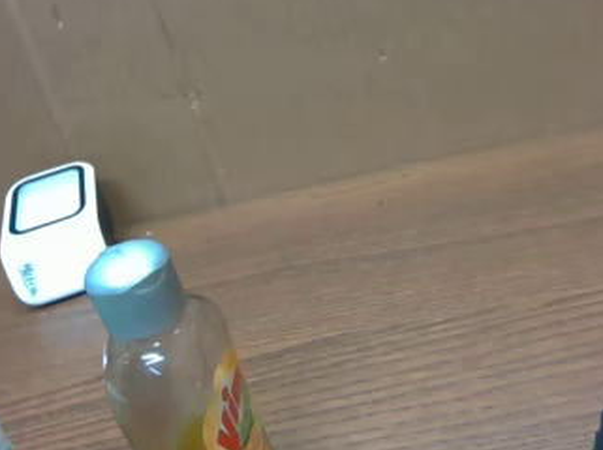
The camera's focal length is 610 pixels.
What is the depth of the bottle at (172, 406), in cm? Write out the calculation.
Actual span: about 4.8 cm
Opposite edges: (120, 428), (242, 379)
Span in pixels = sqrt((242 - 120)^2 + (428 - 379)^2) = 131 px
Depth = focal length * actual span / span in pixels = 610 * 4.8 / 131 = 22.4 cm
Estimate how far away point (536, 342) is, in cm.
35.6
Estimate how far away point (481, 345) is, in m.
0.364
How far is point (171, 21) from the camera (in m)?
0.578
